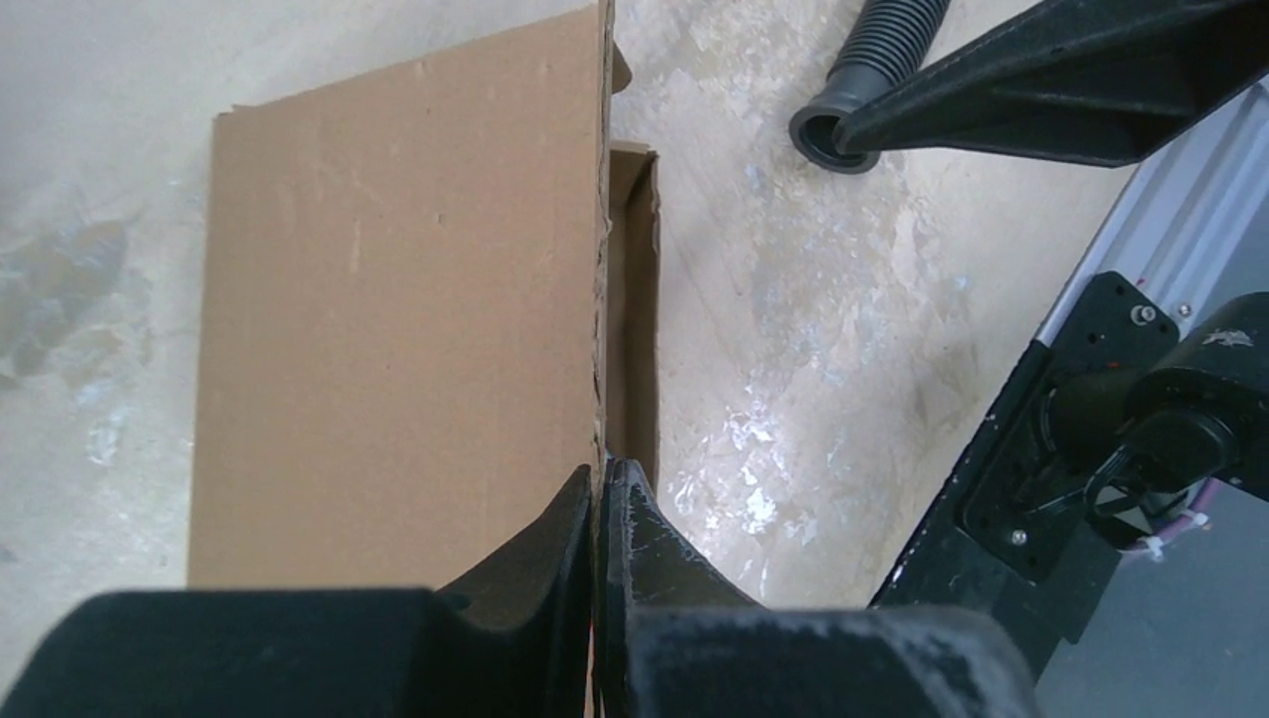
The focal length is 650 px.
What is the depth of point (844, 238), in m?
0.39
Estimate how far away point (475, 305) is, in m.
0.20
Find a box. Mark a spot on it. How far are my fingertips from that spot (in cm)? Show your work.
Where the fingertips would meet: pixel (610, 468), depth ~ 14.8 cm
Box: pixel (430, 367), depth ~ 19.9 cm
Ahead = object depth - fingertip depth = 19.9 - 14.8 = 5.1 cm
Right of the fingertips ~ -5.8 cm
Down from the fingertips ~ -2.3 cm
Total distance = sqrt(ahead**2 + right**2 + down**2) = sqrt(5.1**2 + (-5.8)**2 + (-2.3)**2) = 8.1 cm
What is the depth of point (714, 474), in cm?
36.1
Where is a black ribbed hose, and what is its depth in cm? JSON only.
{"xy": [870, 66], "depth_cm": 35.2}
